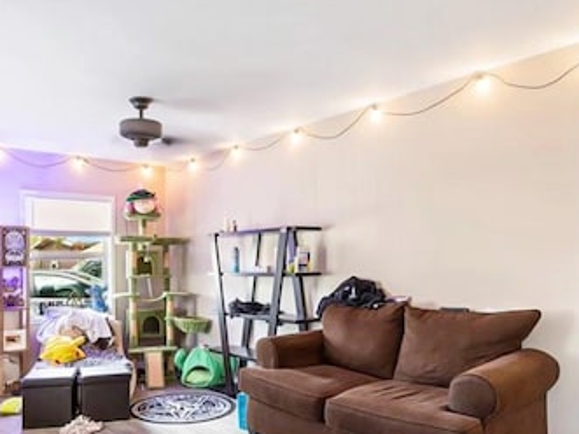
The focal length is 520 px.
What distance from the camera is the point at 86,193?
549 cm

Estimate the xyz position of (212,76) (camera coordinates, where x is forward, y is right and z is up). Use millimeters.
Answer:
(3374, -502, 886)

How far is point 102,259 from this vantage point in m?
5.67

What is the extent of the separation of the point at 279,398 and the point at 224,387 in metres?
1.82

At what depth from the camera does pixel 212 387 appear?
4853 millimetres

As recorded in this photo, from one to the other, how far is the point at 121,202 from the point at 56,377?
2.45 metres

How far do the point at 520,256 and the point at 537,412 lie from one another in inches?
34.8

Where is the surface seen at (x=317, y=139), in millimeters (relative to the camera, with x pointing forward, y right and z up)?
(4481, 214, 637)

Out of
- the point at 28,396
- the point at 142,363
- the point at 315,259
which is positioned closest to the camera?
the point at 28,396

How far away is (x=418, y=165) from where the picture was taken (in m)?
3.75

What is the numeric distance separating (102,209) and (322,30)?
3.69m

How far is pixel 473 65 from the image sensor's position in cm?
338

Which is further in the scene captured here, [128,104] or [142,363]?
[142,363]

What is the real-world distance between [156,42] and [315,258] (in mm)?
2238

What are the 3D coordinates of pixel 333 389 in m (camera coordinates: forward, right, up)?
(2.99, 0.24, -1.00)

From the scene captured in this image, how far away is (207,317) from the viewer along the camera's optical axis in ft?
18.0

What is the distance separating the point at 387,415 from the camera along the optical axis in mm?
2580

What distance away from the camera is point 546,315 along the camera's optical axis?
310cm

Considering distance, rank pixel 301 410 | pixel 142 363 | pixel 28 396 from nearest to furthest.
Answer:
pixel 301 410
pixel 28 396
pixel 142 363

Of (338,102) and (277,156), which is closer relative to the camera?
(338,102)

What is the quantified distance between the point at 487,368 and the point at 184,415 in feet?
7.97

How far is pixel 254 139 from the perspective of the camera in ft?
16.6
